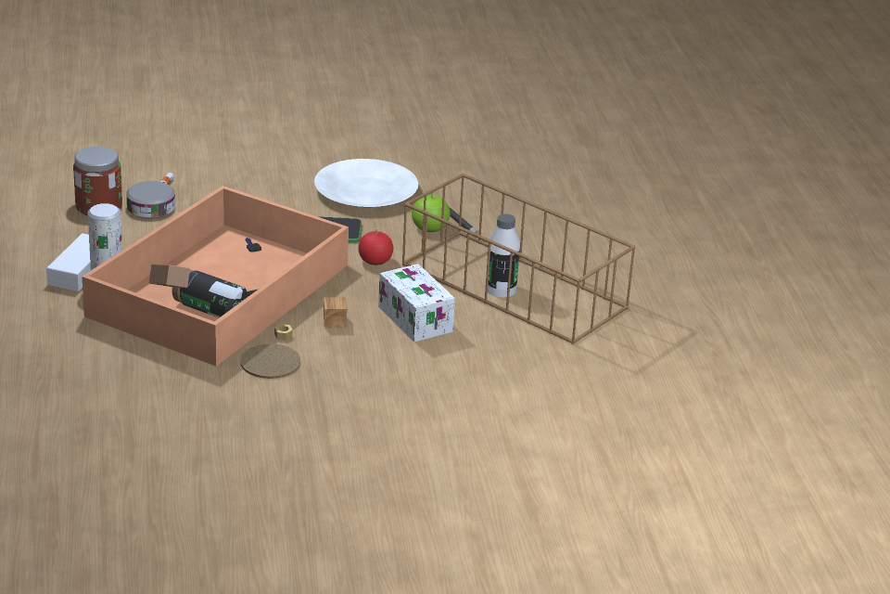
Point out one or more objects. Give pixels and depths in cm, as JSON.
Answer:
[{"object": "box", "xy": [169, 276], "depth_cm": 297.5}]

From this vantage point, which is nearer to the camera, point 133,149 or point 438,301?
point 438,301

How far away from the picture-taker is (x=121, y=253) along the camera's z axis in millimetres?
3056

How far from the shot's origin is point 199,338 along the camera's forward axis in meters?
2.91

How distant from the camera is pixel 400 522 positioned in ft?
8.55

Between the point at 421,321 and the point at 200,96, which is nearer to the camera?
the point at 421,321

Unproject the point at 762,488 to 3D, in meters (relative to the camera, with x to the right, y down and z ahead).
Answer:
(0.458, 0.276, 2.716)

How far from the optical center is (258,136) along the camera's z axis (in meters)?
3.62

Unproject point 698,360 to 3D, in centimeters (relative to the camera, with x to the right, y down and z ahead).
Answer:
(40.5, 10.1, 300.4)

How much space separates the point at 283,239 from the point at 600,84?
95.0 centimetres

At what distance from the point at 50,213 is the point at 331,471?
902mm

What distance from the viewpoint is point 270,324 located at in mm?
3032

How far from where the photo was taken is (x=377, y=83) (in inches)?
151.77

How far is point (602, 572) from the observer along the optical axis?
253.6 cm

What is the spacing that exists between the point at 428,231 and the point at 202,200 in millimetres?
399

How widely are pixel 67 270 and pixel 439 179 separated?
2.489ft

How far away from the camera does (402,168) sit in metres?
3.48
